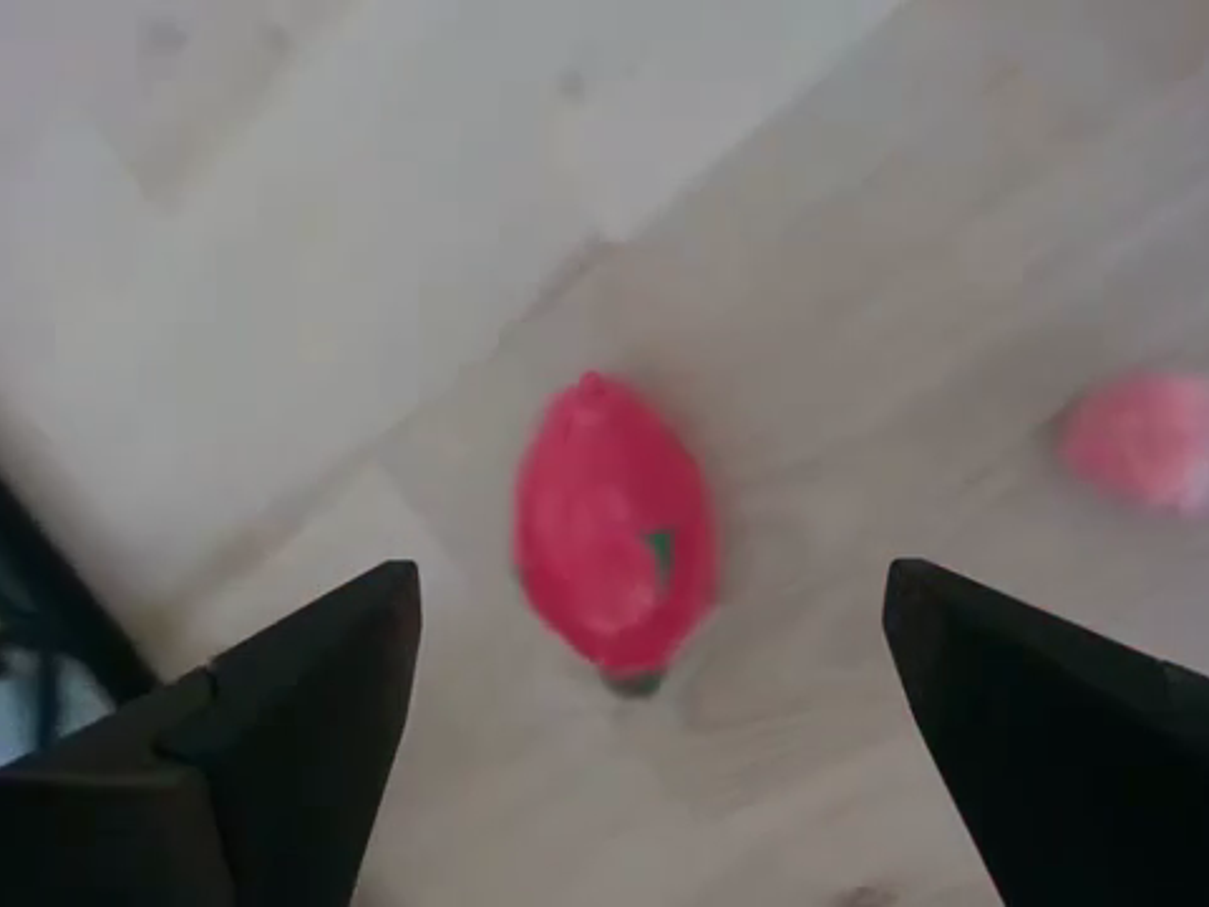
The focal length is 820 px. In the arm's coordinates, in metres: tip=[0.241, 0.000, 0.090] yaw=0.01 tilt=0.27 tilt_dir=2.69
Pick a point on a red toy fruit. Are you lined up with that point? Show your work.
Red toy fruit: pixel (613, 530)
Going straight down, the gripper lands at: (724, 447)
Error right in the image ≈ -0.021 m
Error up in the image ≈ -0.014 m
Image right, in the arm's axes = (cos(yaw), sin(yaw)) = (cos(0.01), sin(0.01)) = (1.000, 0.010)
Image up, in the arm's axes = (-sin(yaw), cos(yaw)) = (-0.010, 1.000)
Move = error right * image right + error up * image up = -0.021 * (1.000, 0.010) + (-0.014) * (-0.010, 1.000) = (-0.021, -0.014) m
New position = tip + move = (0.241, 0.000) + (-0.021, -0.014) = (0.220, -0.014) m
Distance to move = sqrt((-0.021)^2 + (-0.014)^2) = 0.025 m
Lined up (within 0.02 m)? 0.025 >= 0.02, so no
